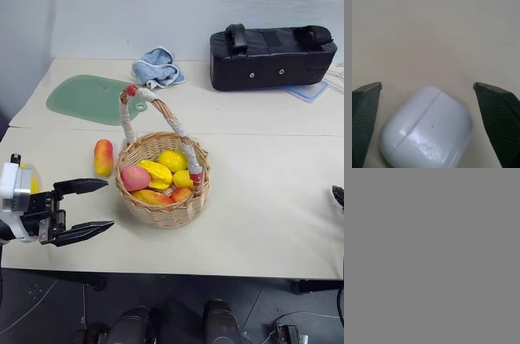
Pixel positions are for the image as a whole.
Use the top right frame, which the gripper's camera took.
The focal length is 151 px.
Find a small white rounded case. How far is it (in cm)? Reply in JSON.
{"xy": [427, 132], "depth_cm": 8.0}
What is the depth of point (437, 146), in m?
0.077
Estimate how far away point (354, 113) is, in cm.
6.0
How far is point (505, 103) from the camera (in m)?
0.066
